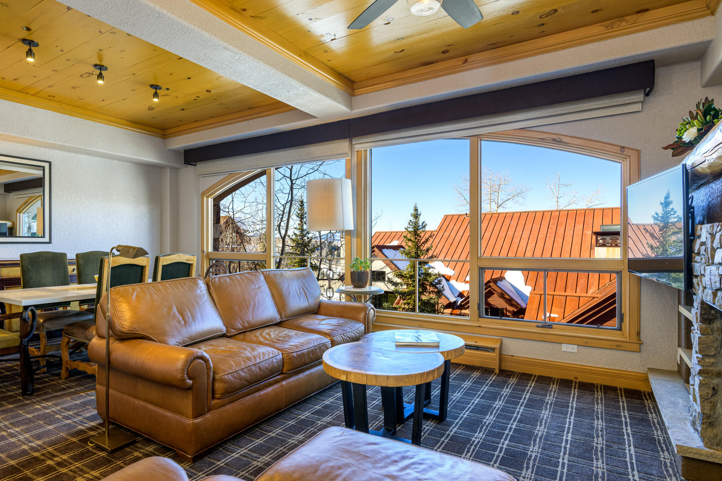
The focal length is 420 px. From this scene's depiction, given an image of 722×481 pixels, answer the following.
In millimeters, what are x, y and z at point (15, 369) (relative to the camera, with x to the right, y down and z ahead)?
(-3135, 1170, 3533)

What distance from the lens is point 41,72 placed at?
366 centimetres

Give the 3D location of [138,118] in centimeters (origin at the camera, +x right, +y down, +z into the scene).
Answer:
(-284, -156, 517)

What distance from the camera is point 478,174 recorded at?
4160mm

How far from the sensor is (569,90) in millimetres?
3629

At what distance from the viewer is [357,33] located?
3.23 m

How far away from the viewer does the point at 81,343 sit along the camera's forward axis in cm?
363

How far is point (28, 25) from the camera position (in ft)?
9.36

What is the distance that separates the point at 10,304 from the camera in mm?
3101

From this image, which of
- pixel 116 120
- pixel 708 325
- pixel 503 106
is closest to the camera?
pixel 708 325

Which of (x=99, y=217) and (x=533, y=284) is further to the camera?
(x=99, y=217)

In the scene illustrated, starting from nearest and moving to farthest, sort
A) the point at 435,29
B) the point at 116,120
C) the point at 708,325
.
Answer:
1. the point at 708,325
2. the point at 435,29
3. the point at 116,120

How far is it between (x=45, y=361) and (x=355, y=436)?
3625 mm

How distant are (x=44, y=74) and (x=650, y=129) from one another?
17.2 feet

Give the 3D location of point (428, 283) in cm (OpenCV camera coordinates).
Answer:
(68, 45, 447)

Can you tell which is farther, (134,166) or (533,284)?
(134,166)

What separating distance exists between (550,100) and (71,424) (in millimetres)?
4263

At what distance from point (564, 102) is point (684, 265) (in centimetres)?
185

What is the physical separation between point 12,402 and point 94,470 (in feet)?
4.56

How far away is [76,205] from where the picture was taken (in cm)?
498

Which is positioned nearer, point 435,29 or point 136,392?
point 136,392

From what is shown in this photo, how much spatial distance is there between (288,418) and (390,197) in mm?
2675

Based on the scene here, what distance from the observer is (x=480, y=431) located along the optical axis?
2608 mm
